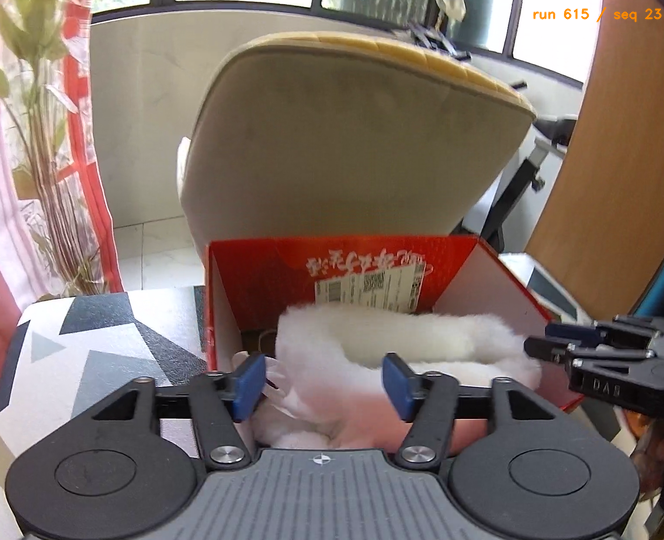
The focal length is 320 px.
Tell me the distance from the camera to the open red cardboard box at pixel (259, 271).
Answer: 0.302 metres or so.
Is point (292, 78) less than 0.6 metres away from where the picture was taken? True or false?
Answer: True.
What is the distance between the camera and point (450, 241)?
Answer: Close to 0.352 metres.
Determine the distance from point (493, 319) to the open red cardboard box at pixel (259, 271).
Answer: approx 0.226 metres
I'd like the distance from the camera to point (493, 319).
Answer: The camera is 0.276 metres from point (493, 319).
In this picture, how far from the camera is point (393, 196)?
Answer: Approximately 0.370 metres.
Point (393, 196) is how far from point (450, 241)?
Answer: 0.085 metres
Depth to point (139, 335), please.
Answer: Roughly 0.325 metres from the viewpoint.
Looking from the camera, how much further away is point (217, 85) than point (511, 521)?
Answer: By about 0.200 metres.
